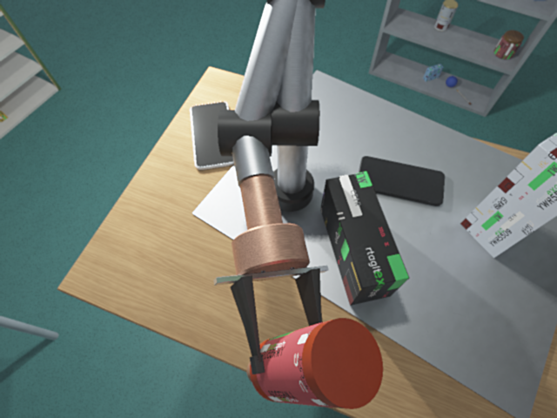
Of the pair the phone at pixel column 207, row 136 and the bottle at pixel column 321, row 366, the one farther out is the phone.
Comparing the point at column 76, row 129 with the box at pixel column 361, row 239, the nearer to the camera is the box at pixel column 361, row 239.
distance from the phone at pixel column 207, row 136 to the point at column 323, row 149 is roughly 21.7 centimeters
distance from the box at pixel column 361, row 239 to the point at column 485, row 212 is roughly 20.3 centimeters
